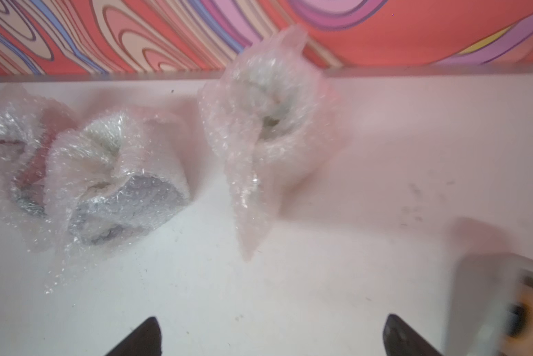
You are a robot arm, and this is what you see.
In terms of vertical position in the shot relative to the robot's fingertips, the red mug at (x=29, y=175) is further up.
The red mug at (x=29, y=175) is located 26.2cm from the end effector's fingertips.
